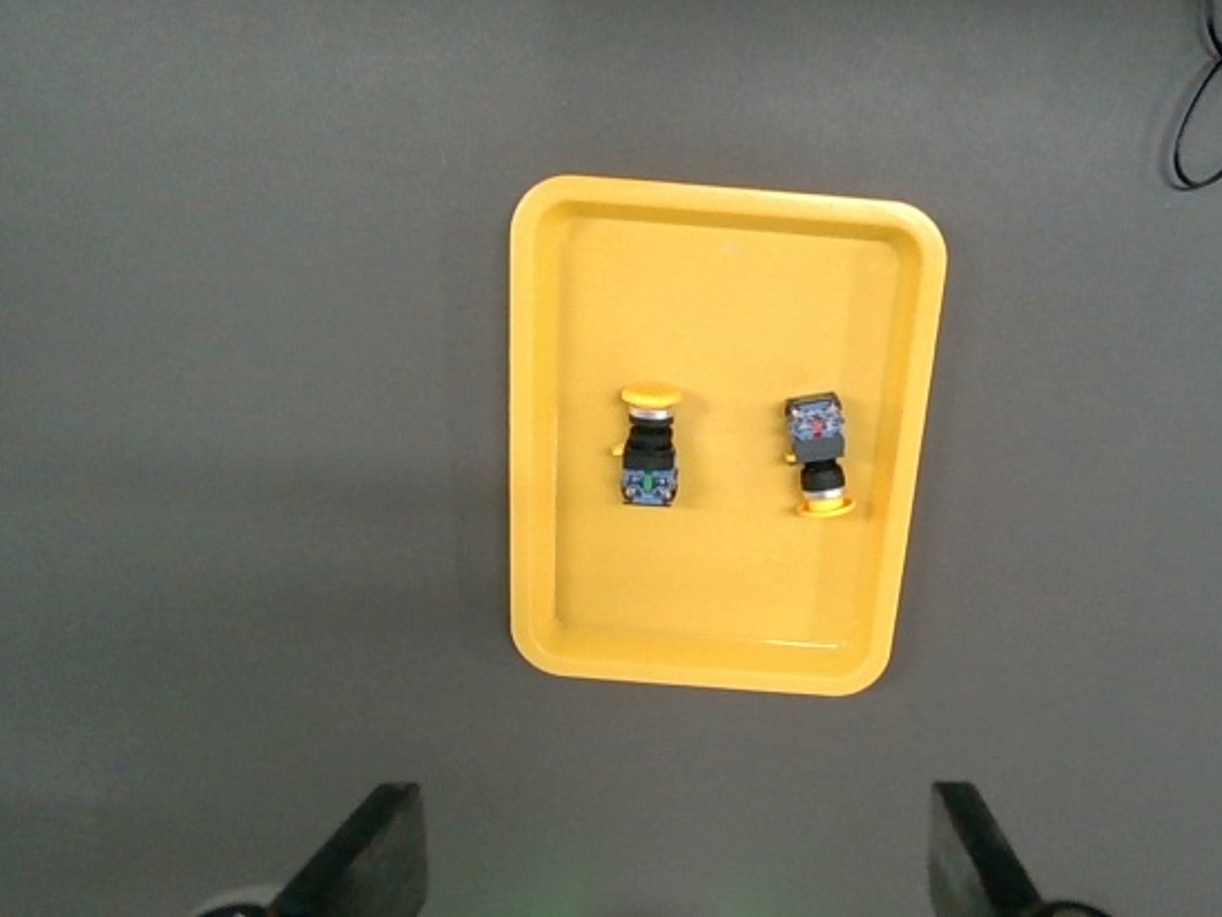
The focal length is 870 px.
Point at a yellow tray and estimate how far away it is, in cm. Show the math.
Location: (748, 300)
Opposite edges: (694, 683), (733, 189)
Size in the image = sqrt((733 - 694)^2 + (683 - 189)^2) = 496 px
True size ≈ 33.2 cm
Depth = focal length * true size / size in the image = 870 * 33.2 / 496 = 58.2 cm
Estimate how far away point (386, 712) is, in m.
0.659
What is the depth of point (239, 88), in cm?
52.8
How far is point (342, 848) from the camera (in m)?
0.126
